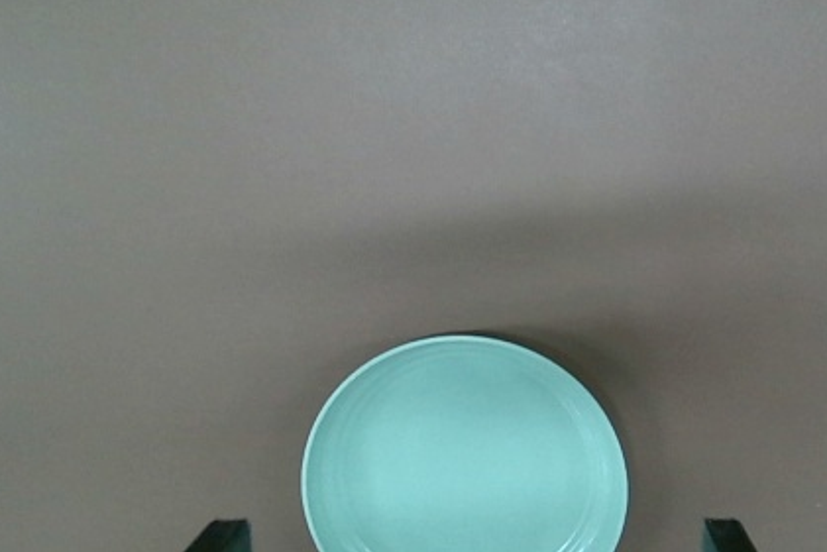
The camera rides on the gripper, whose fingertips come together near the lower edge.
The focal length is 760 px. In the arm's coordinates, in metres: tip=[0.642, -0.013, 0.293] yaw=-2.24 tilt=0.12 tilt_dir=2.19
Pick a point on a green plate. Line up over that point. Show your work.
Green plate: pixel (466, 490)
Spot straight below the gripper: (525, 253)
Offset right in the image ~ -0.040 m
Offset up in the image ~ -0.149 m
Image right, in the arm's axes = (cos(yaw), sin(yaw)) = (cos(-2.24), sin(-2.24)) = (-0.620, -0.784)
Image up, in the arm's axes = (-sin(yaw), cos(yaw)) = (0.784, -0.620)
Move = offset right * image right + offset up * image up = -0.040 * (-0.620, -0.784) + (-0.149) * (0.784, -0.620) = (-0.092, 0.124) m
Goal = tip + move = (0.642, -0.013) + (-0.092, 0.124) = (0.550, 0.111) m
Length of the move = sqrt((-0.092)**2 + 0.124**2) = 0.154 m
Already lined up (within 0.02 m)? 0.154 >= 0.02, so no
